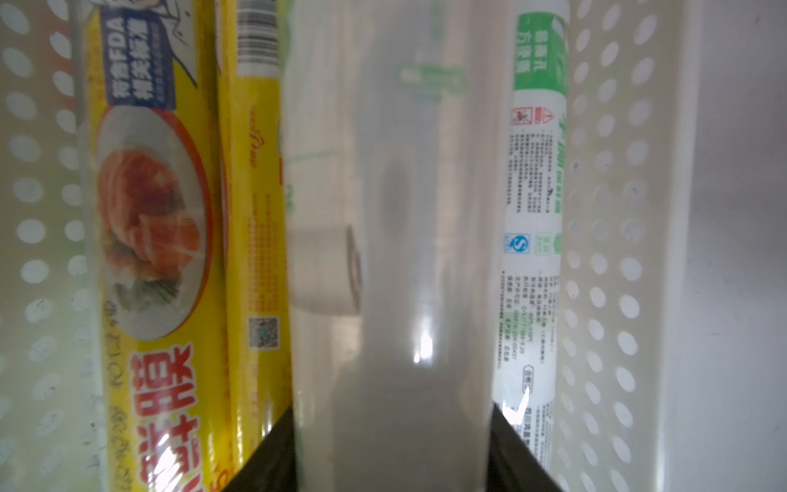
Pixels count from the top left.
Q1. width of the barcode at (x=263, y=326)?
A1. 1.0 cm.

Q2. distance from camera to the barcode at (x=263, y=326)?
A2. 9.3 cm.

